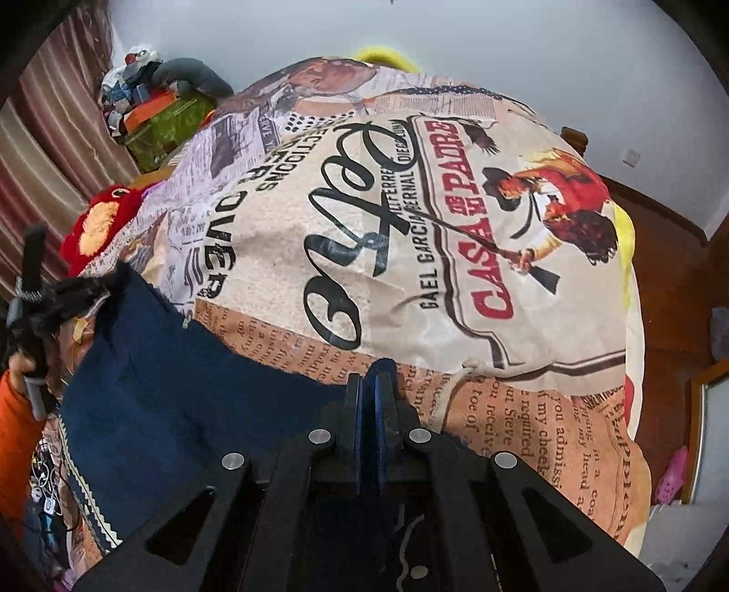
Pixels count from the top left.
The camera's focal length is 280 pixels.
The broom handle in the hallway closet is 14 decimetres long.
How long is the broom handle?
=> 14 decimetres
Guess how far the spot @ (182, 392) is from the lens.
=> 16 cm.
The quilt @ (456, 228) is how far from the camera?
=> 22 cm.
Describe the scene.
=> A bed is covered with a printed fabric showing large words and a picture of people, and a dark blue cloth is spread across its near side. A second gripper, held by someone with an orange sleeve, is at the left edge by the cloth. Behind it are a red plush toy, a pile of items and a striped curtain.
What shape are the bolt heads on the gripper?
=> Round.
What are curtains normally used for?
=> They are used to cover a window and block light or give privacy.
